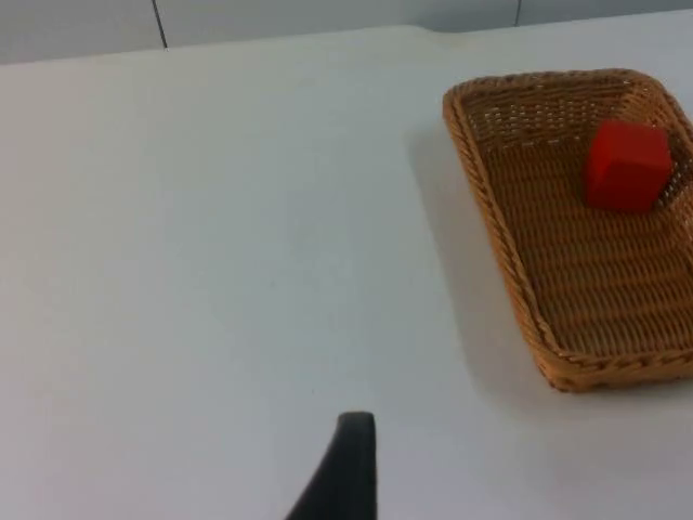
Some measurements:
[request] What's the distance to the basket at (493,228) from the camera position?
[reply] 18.9 in
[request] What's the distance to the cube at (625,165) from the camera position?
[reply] 20.4 in
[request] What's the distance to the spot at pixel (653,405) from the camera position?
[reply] 17.7 in
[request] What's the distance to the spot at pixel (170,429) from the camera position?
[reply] 17.7 in
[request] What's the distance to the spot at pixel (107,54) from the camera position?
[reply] 30.1 in
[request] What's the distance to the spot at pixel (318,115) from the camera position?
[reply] 26.6 in
